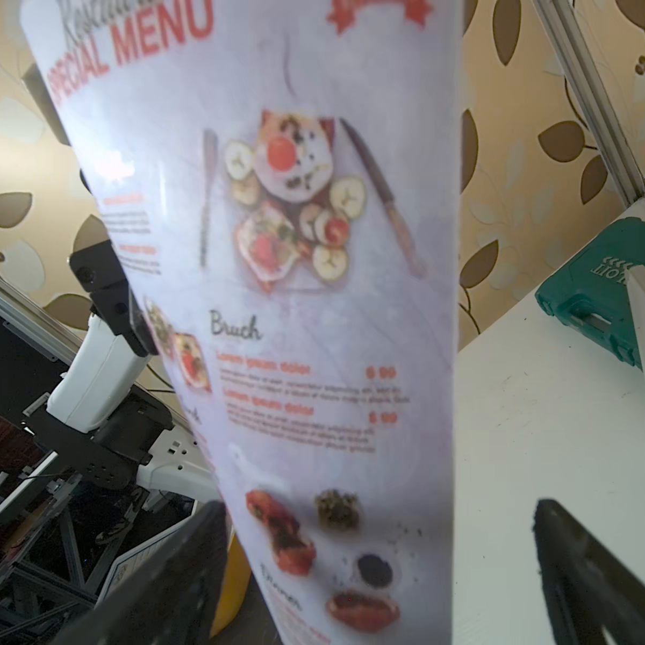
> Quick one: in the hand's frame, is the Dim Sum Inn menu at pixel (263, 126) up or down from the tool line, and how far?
3.4in up
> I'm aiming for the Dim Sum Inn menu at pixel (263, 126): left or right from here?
left
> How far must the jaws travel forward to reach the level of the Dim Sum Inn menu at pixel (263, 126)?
~0.2in
